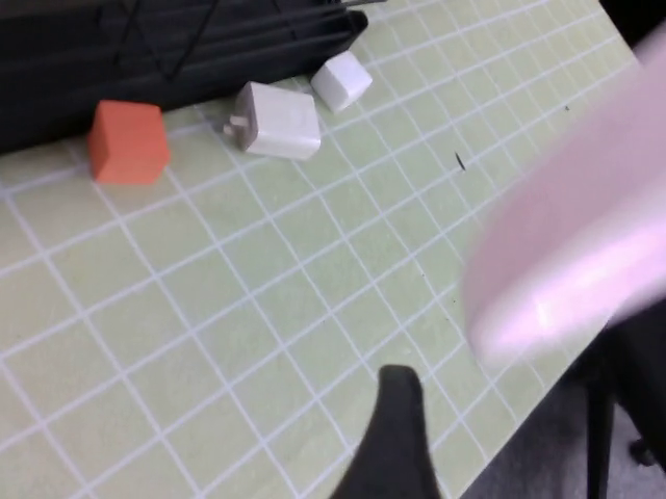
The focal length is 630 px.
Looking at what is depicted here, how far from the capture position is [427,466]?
0.080 metres

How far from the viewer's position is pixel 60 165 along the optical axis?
379mm

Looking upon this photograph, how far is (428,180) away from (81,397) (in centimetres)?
33.7

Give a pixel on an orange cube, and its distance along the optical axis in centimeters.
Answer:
[128,140], 36.8 centimeters

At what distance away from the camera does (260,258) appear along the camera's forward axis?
0.428 metres

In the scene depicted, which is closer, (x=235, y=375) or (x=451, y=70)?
(x=235, y=375)

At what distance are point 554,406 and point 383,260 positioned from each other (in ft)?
3.801

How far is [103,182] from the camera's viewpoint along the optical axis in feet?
1.270

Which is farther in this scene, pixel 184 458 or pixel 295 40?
pixel 295 40

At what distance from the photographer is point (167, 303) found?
381mm

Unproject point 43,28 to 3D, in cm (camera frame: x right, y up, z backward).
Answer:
(-16.8, 13.5, -37.2)

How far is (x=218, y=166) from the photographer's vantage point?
0.437 meters

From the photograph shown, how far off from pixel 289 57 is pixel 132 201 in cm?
16.8

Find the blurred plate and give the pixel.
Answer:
(583, 230)

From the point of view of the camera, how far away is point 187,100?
431 mm

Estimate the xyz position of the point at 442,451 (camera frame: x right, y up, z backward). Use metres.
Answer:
(0.081, -0.138, -0.449)

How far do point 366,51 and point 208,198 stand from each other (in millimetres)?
237

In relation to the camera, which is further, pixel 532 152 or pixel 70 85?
pixel 532 152

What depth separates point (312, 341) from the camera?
0.425 m
